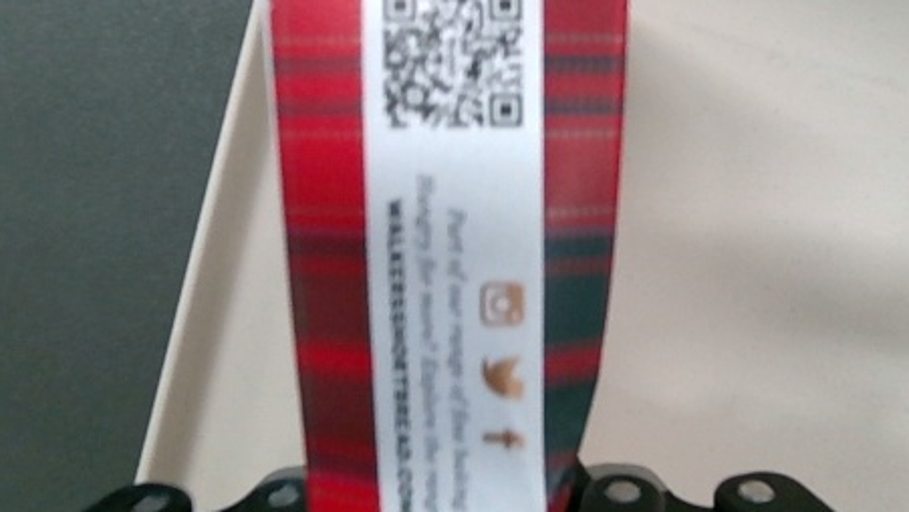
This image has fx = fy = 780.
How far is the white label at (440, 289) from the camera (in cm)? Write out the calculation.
Real size: about 2.1 cm
Edges: (369, 290), (540, 289)
Apparent size = sqrt((540 - 369)^2 + (290 - 289)^2) = 171 px
Depth = focal length * real size / apparent size = 780 * 2.1 / 171 = 9.6 cm
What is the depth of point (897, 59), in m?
0.211
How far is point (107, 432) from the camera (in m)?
0.214
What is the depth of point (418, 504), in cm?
9.7
